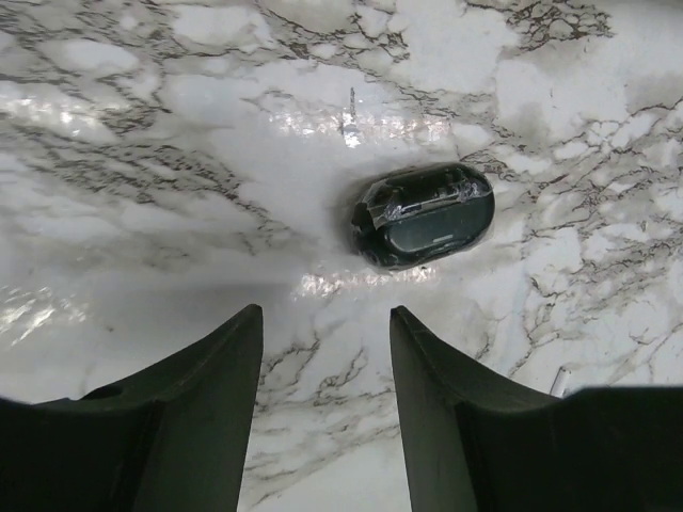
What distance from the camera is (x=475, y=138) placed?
0.197 meters

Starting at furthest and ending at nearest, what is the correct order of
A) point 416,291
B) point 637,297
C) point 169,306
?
point 637,297 > point 416,291 > point 169,306

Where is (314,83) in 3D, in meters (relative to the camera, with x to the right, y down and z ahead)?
(-0.012, -0.069, 0.163)

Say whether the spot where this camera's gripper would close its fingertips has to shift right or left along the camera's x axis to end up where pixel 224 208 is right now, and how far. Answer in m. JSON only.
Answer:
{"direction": "left", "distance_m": 0.040}

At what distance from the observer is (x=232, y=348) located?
0.103 metres

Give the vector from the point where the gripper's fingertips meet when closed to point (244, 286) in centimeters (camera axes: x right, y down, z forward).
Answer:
(-3.5, -0.8, 2.3)

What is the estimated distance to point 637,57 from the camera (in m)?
0.224

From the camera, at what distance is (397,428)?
225mm

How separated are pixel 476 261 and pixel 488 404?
0.529 feet

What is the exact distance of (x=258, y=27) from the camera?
15.0 centimetres

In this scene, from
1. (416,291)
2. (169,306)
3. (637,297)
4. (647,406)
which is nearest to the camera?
(647,406)

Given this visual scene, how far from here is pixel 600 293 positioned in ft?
0.860

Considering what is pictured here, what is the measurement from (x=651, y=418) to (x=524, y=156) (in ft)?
0.661

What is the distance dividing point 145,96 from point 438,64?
119mm

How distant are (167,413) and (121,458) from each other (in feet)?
0.039

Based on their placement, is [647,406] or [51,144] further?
[51,144]

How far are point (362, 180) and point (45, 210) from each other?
117mm

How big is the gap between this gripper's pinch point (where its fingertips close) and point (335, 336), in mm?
49

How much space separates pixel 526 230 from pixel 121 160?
0.638 feet

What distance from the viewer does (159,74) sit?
0.466 feet

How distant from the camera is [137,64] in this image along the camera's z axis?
0.456 feet

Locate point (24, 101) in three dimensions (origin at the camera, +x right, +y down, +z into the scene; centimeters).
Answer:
(-10.1, -5.0, 13.0)

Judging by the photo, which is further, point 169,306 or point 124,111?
point 169,306

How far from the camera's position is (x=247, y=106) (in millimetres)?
155

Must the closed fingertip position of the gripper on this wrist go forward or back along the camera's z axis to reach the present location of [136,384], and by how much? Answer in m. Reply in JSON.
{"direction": "back", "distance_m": 0.071}

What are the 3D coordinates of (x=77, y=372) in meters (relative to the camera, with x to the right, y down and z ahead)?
(-0.101, 0.042, 0.156)

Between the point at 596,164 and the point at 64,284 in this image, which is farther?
the point at 596,164
